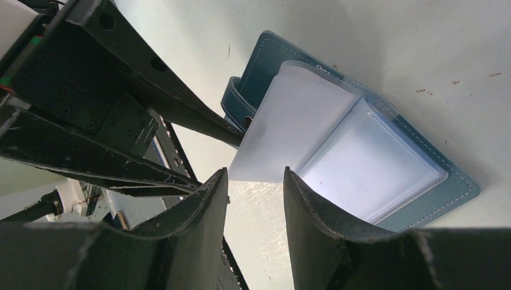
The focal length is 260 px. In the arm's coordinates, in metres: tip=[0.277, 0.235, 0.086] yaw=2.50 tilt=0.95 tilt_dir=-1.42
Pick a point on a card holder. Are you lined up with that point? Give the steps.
Card holder: pixel (457, 190)
Going straight down, the gripper lands at: (312, 152)
Error right in the picture ≈ 0.086 m
Error up in the picture ≈ -0.005 m
Picture right, in the arm's axes = (cos(yaw), sin(yaw)) = (cos(2.50), sin(2.50)) = (-0.801, 0.598)
Picture up, in the arm's axes = (-sin(yaw), cos(yaw)) = (-0.598, -0.801)
Move = error right · picture right + error up · picture up = 0.086 · (-0.801, 0.598) + (-0.005) · (-0.598, -0.801) = (-0.066, 0.055) m
New position = tip + move = (0.277, 0.235) + (-0.066, 0.055) = (0.211, 0.290) m
Length of the move = √((-0.066)² + 0.055²) = 0.086 m
Lined up (within 0.02 m)? 0.086 ≥ 0.02, so no
